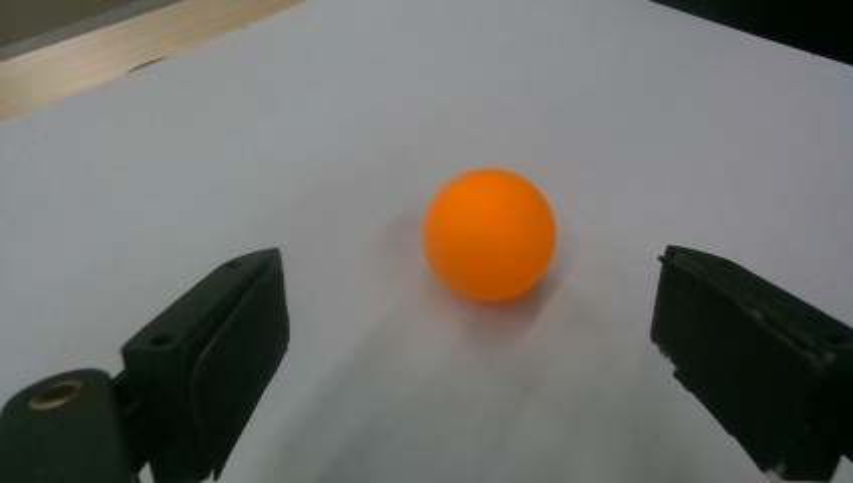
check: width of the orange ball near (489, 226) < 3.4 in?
Yes
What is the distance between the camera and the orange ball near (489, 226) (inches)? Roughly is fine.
Roughly 5 in
